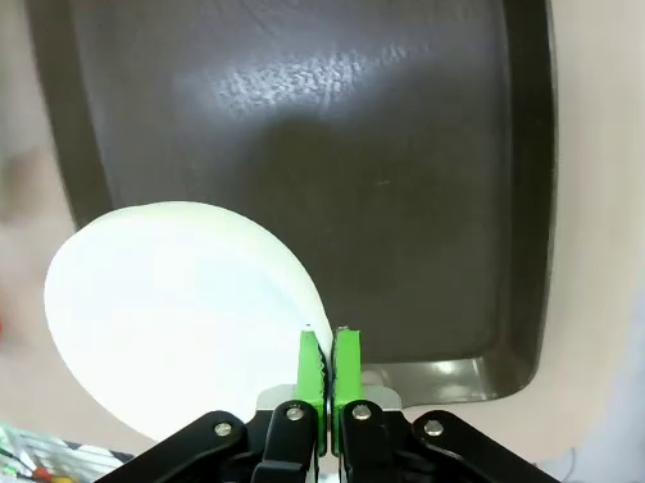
At what distance from the camera does the tray at pixel [294, 110] appear?
24.8 centimetres.
Can you tell how far the point at [1, 238] is from the camera?
32.5 centimetres.
Let me know the depth of the point at [191, 311].
15.5 centimetres.
